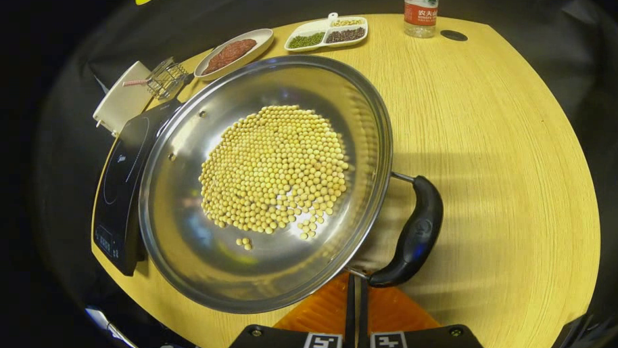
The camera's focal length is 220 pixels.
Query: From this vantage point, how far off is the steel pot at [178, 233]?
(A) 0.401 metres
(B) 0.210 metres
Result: B
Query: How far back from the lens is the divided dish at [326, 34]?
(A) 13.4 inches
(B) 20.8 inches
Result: A
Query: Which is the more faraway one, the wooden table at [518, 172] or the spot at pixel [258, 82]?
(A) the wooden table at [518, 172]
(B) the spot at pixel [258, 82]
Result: B
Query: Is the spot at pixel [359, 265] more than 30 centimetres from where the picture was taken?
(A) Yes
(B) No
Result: B
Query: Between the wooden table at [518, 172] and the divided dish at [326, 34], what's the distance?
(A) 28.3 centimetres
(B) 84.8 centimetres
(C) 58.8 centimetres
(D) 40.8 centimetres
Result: D
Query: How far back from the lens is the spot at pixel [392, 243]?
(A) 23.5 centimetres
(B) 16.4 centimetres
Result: B
